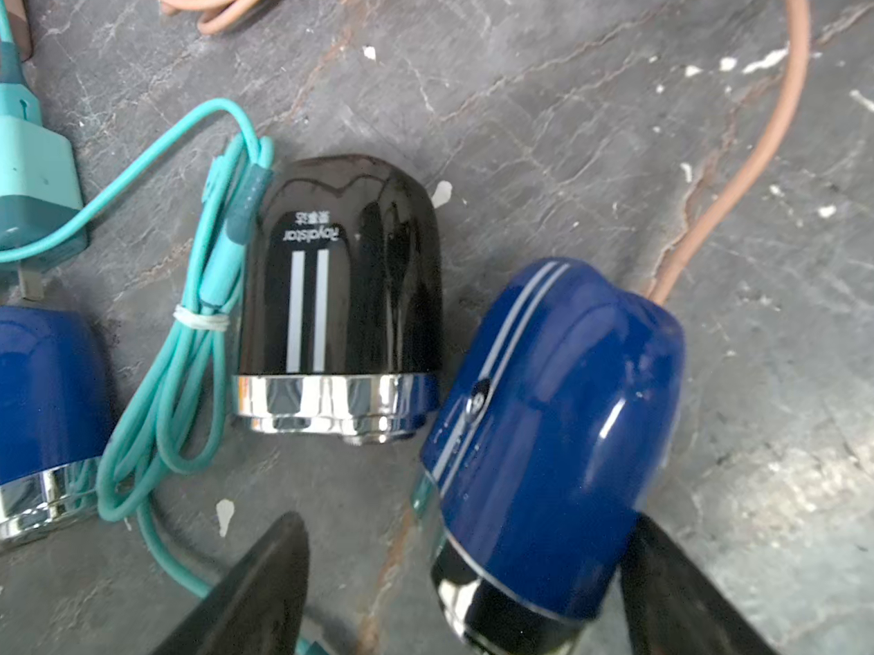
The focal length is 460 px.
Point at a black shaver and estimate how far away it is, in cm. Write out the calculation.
Location: (341, 299)
Edge pixels: (338, 155), (338, 436)
Size in pixels = 436 - 155 = 281 px
Real size ≈ 6.7 cm
Distance = focal length · real size / size in pixels = 460 · 6.7 / 281 = 11.0 cm
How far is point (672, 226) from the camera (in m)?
0.128
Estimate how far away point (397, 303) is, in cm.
11.4
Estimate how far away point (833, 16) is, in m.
0.124
